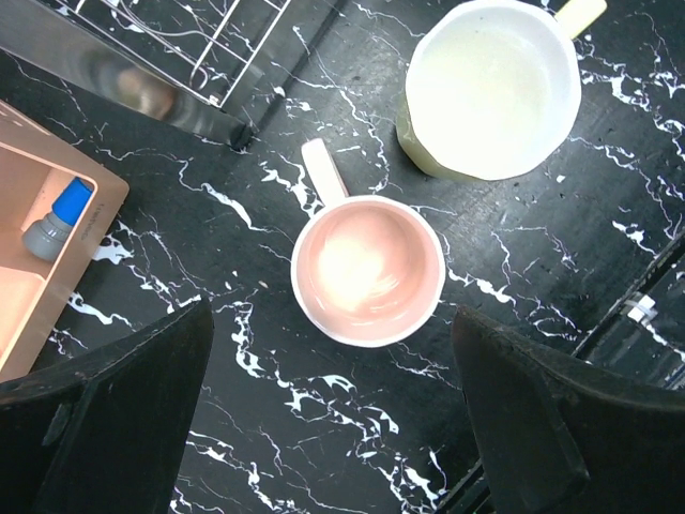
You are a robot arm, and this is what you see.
Input: Is the pale pink mug at (369, 271) less than 0.23 meters away from the gripper tips or not? Write 1 for yes and 0 for no.
Output: 1
